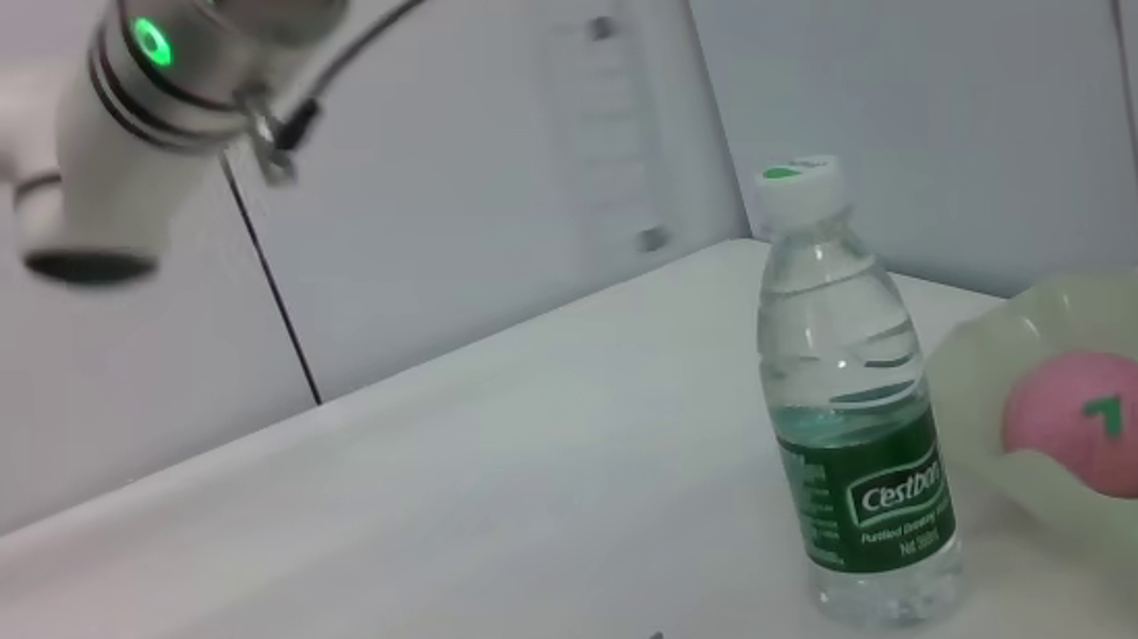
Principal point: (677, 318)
Report the vector from the camera to the bottle as three numbers in meters, with axes x right, y up, z forward.
=> 0.057, -0.013, 0.439
